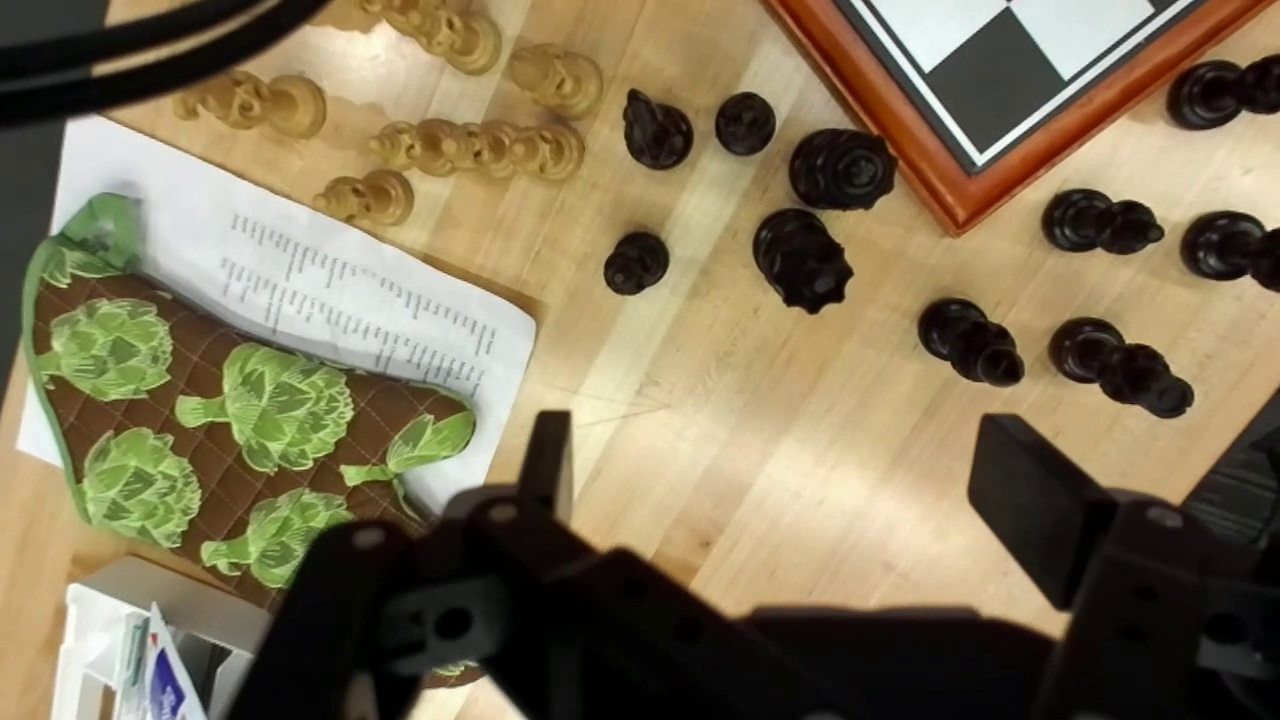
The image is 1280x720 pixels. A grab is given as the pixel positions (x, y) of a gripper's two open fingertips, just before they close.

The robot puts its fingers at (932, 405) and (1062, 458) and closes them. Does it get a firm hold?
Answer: No

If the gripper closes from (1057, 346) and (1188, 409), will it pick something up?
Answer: Yes

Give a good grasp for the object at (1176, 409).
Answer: [[1059, 349], [1197, 387]]

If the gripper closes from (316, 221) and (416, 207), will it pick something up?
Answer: Yes

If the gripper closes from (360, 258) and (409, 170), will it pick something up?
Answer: No

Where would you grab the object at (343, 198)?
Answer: [[352, 160], [365, 238]]

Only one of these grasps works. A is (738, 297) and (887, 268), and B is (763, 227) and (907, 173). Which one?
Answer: A

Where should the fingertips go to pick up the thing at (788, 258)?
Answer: [[782, 176], [833, 359]]

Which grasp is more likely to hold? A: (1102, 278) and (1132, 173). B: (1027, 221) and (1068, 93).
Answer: A

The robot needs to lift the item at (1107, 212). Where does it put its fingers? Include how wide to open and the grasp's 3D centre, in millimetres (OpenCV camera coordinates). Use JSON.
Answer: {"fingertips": [[1091, 286], [1128, 162]], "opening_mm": 51, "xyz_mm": [191, -55, 299]}

